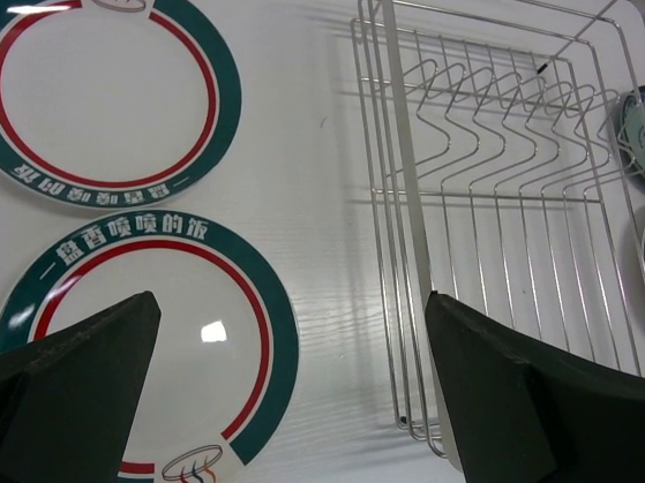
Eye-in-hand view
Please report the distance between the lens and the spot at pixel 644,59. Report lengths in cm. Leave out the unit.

61.7

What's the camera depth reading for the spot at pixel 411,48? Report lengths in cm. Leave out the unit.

46.6

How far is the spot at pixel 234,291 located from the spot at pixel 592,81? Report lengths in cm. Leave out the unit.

51.9

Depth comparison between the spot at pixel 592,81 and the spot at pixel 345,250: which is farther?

spot at pixel 592,81

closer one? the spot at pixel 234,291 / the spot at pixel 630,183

spot at pixel 234,291

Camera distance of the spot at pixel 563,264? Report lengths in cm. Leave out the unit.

47.4

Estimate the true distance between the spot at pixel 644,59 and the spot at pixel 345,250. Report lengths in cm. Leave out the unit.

53.5

